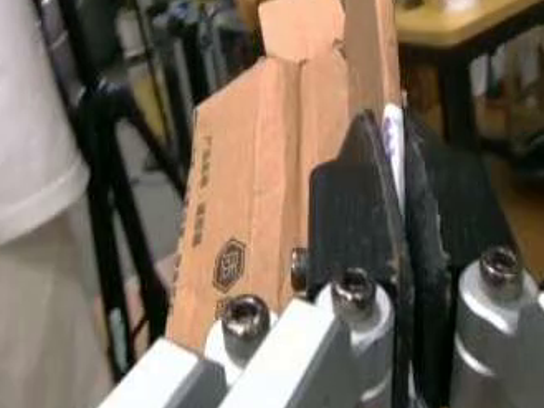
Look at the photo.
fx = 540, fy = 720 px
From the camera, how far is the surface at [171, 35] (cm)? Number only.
282.4
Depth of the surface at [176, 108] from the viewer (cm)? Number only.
303.2
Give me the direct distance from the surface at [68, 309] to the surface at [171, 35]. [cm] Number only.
227.8
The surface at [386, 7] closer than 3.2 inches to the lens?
No.
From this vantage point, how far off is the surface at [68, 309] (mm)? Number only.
693
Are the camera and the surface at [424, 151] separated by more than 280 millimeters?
No.
